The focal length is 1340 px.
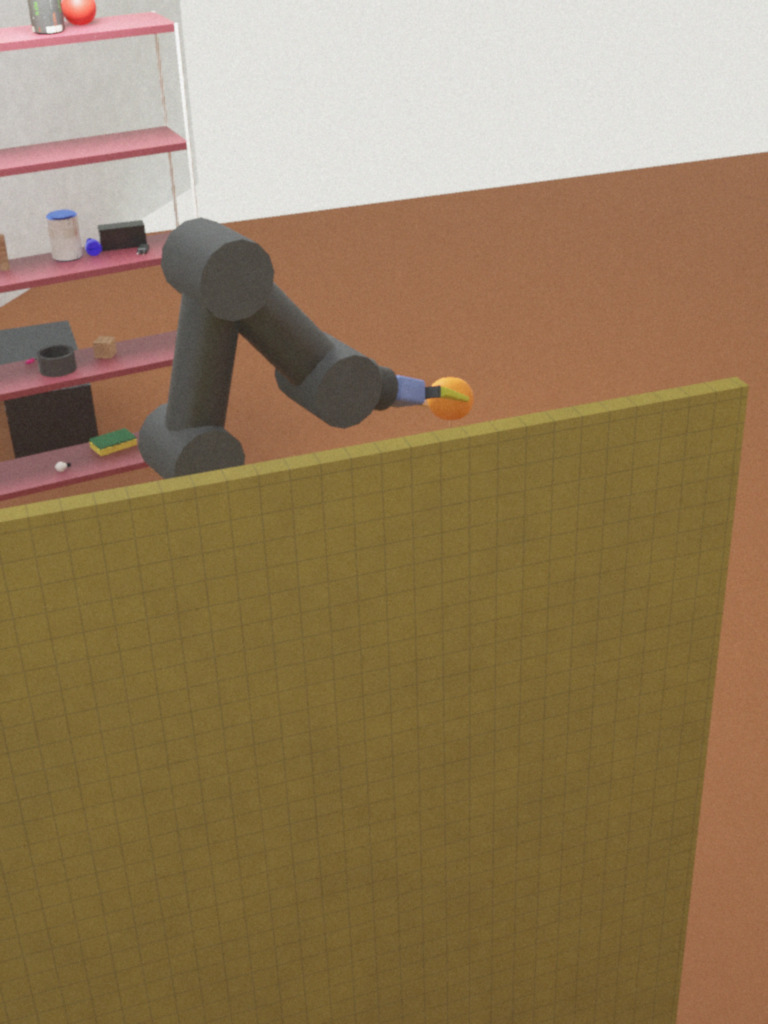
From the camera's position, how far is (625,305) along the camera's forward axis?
5.097m

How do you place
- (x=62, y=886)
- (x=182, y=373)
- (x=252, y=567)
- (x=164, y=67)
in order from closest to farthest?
(x=252, y=567) → (x=62, y=886) → (x=182, y=373) → (x=164, y=67)

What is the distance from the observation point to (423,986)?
4.517 feet

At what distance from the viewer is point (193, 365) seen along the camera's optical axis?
1.766 metres

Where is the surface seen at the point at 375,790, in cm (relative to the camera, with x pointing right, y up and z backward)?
(-0.8, -25.5, -122.7)

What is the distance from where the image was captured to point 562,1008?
4.816ft

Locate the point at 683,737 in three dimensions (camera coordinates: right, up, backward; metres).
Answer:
(0.297, -0.223, -1.325)

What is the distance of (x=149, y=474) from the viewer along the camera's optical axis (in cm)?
403.4

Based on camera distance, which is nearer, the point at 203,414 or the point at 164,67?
the point at 203,414

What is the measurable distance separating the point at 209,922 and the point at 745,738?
6.263 ft

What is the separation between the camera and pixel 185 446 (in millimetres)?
1774

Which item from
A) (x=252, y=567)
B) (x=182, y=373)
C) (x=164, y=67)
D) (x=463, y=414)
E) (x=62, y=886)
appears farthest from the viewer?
(x=164, y=67)

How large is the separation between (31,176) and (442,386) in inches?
150.11

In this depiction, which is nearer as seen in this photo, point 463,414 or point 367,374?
point 367,374

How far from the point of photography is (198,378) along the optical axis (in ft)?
5.812

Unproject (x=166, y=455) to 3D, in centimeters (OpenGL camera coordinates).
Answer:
(-29.2, 7.6, -179.6)

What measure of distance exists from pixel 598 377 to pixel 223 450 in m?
2.909

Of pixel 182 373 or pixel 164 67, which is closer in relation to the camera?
pixel 182 373

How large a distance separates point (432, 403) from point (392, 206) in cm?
439.2

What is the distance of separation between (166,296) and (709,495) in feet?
14.404

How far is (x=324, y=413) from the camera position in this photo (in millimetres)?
1834

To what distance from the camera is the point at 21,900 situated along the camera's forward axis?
1155mm

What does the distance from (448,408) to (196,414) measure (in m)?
0.439
